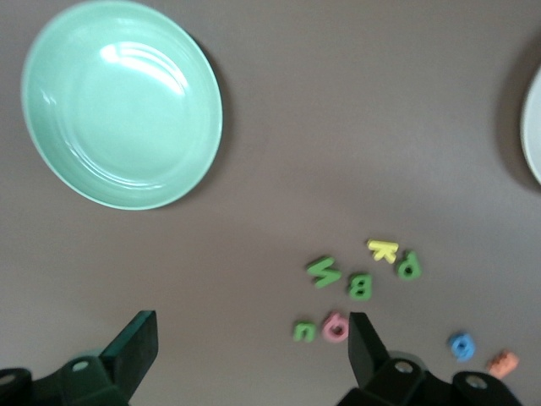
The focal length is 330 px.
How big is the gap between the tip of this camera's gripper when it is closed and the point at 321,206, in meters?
0.225

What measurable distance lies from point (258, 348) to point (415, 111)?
33.8cm

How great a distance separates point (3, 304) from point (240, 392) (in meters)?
0.324

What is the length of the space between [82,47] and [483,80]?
406 millimetres

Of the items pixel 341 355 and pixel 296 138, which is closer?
pixel 296 138

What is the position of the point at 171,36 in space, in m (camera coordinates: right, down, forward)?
(-0.099, -0.164, 0.314)

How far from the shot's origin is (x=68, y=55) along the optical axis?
325mm

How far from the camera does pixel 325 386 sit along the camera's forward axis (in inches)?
17.11

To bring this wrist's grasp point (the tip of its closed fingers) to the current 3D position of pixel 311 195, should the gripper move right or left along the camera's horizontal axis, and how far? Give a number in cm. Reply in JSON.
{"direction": "right", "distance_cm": 5.3}

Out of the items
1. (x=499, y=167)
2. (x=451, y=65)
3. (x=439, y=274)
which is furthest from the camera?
(x=439, y=274)

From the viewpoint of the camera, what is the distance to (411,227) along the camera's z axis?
1.229 feet

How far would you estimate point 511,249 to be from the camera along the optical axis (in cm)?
37.9

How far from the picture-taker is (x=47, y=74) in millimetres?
326

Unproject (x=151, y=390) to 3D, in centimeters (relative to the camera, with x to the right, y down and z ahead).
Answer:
(-16.5, 25.0, 44.2)

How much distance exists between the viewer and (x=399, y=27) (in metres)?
0.321

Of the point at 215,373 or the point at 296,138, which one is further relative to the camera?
the point at 215,373

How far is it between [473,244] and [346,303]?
0.164m

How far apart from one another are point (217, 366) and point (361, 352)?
1.170 ft

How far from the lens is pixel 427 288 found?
0.395 metres

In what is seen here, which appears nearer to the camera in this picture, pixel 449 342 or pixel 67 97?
pixel 67 97

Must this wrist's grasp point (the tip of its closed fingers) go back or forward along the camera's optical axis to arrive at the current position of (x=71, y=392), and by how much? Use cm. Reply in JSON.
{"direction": "back", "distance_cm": 7.3}

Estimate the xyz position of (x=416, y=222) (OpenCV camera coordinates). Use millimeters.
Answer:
(163, 18, 372)

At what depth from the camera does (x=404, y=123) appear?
0.344 metres

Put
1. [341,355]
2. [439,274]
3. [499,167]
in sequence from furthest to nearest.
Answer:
1. [341,355]
2. [439,274]
3. [499,167]

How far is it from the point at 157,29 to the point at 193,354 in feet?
1.252

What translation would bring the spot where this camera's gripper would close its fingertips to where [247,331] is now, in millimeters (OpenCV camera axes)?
(-23, 96, 251)

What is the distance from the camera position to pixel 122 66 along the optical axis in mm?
332
